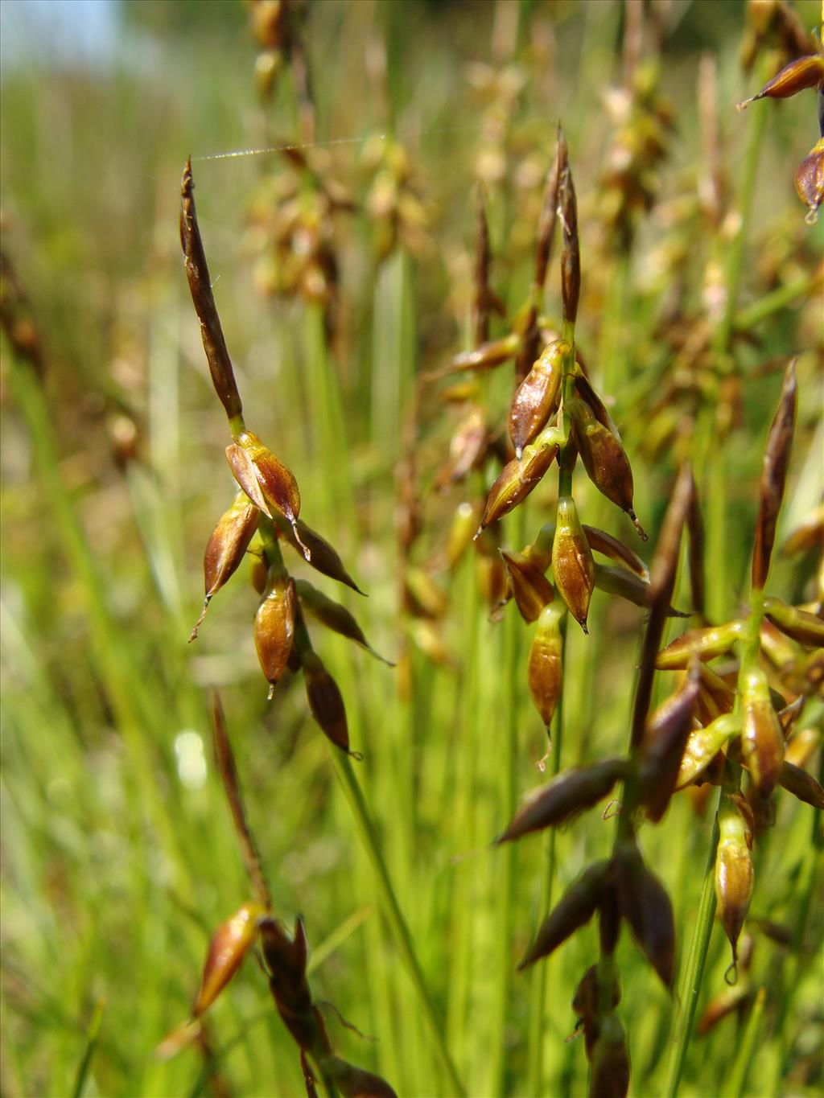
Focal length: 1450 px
Operator: Before I go further, how long is the cluster of seeds on stalk @ (x=268, y=528)?
[1] 3.5 cm [2] 2.1 cm
Robot: [2] 2.1 cm
